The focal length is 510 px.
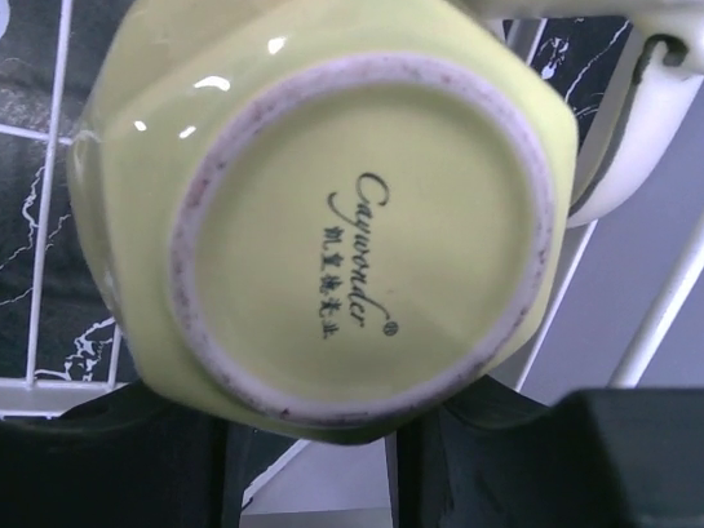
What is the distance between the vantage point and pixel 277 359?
0.223 ft

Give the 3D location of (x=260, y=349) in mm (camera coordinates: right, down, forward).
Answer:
(-12, 11, 67)

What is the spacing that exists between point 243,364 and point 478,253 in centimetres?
3.4

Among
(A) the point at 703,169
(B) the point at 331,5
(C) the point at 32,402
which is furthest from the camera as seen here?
(A) the point at 703,169

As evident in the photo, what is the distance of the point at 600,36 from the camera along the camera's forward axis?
0.228 meters

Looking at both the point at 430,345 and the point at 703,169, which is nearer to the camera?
the point at 430,345

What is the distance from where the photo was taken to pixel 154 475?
64 mm

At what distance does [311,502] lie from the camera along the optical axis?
0.971ft

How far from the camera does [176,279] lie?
60 millimetres

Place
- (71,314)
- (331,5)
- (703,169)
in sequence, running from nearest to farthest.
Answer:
(331,5) → (71,314) → (703,169)

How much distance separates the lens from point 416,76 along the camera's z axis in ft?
0.181

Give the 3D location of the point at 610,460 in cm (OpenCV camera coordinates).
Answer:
(1.7, 1.3, 3.3)

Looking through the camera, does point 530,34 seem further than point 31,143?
Yes

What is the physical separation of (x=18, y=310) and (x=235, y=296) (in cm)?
18.5

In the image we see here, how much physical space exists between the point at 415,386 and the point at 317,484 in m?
0.251

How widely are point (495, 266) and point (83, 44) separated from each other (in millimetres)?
173

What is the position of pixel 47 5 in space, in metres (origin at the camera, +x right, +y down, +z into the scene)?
(-0.102, -0.086, 0.167)

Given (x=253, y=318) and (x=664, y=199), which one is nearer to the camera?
(x=253, y=318)

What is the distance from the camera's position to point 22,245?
19.5 centimetres

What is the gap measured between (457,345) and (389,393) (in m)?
0.012

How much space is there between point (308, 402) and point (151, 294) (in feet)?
0.081

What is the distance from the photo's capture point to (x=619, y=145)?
0.298ft

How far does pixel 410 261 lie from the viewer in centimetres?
6.5
